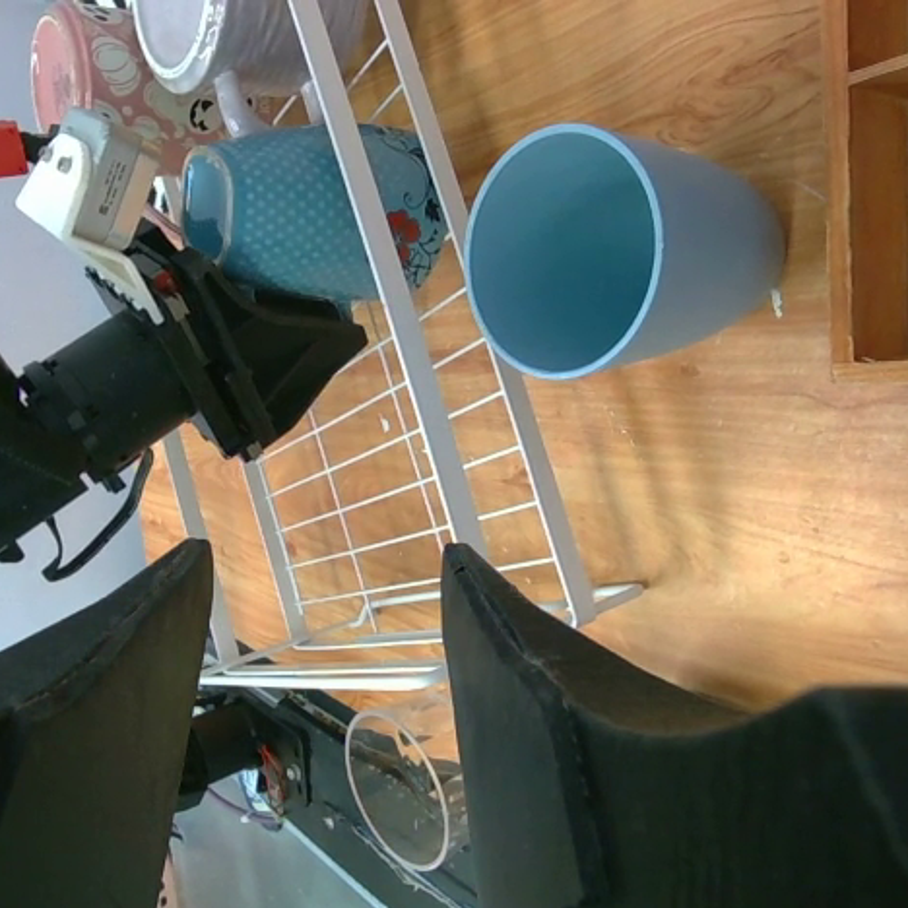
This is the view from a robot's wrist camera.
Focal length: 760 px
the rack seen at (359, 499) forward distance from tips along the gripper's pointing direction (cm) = 24.0
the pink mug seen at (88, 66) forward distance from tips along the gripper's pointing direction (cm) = 32.3
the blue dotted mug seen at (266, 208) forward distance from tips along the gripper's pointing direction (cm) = 21.0
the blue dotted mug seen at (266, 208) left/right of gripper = left
